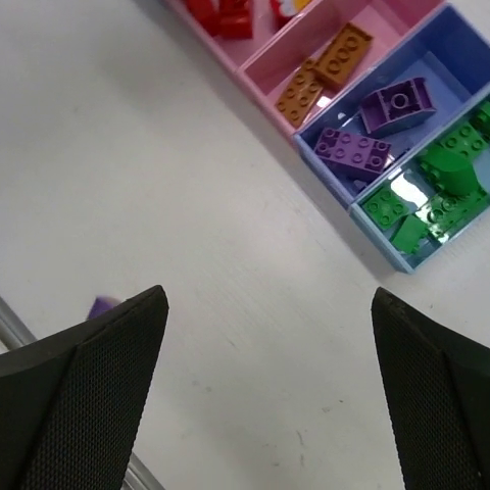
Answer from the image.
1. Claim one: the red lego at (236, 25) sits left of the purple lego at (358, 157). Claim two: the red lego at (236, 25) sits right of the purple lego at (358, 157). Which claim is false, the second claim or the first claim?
The second claim
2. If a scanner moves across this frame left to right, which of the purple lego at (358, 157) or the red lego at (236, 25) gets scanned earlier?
The red lego
